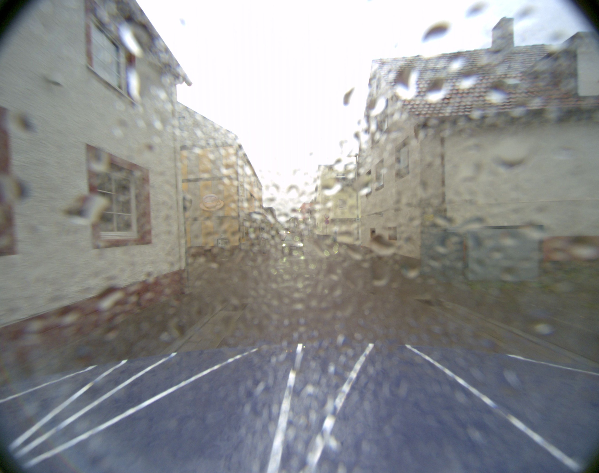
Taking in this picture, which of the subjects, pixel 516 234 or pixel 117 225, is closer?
pixel 117 225

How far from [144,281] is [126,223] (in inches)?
48.0

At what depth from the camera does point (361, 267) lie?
31.9 ft

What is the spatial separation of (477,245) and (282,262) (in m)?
9.15

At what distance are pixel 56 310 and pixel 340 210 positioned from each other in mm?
27858

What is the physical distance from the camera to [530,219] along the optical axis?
6.66 meters

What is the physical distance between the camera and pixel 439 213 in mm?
6820

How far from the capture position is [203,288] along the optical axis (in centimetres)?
739

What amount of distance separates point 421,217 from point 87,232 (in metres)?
8.13

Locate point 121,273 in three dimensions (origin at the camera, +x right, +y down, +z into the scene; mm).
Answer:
(-3271, 636, 3833)

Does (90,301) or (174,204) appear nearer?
(90,301)

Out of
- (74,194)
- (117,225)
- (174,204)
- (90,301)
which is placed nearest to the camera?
(74,194)

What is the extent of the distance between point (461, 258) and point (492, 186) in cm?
250

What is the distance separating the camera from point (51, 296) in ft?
8.98

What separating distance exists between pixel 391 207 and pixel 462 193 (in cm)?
269

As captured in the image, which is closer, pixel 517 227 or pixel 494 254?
pixel 494 254

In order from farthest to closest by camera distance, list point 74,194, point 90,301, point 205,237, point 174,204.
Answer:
point 205,237, point 174,204, point 90,301, point 74,194

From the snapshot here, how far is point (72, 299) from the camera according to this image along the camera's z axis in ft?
9.87

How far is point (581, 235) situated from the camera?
6.61m

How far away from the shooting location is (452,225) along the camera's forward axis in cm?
684

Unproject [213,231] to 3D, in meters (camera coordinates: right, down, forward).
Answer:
(-7.25, -0.56, 17.44)

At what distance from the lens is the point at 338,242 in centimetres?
2513

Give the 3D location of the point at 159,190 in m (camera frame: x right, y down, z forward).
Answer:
(-3.32, -1.13, 4.95)
